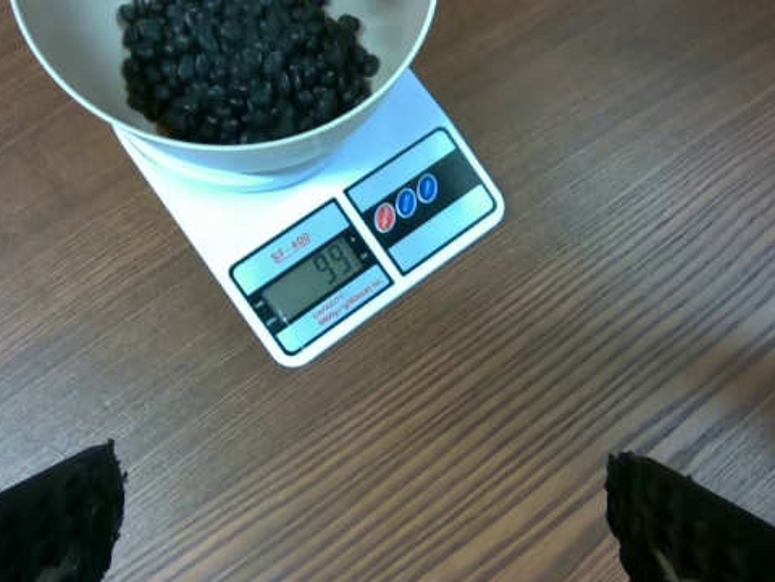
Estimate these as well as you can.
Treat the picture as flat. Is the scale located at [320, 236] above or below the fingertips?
The scale located at [320, 236] appears above the fingertips in the picture.

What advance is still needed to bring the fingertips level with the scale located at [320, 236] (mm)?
Close to 187 millimeters.

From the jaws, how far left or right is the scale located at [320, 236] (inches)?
1.2 inches to the left, more or less.

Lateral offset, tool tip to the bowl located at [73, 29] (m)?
Roughly 0.129 meters to the left.

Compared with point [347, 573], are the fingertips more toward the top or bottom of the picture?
The fingertips are closer to the top edge than point [347, 573].

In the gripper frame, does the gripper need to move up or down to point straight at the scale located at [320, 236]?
It's down.

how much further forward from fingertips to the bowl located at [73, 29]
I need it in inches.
6.9 inches along the approach axis.

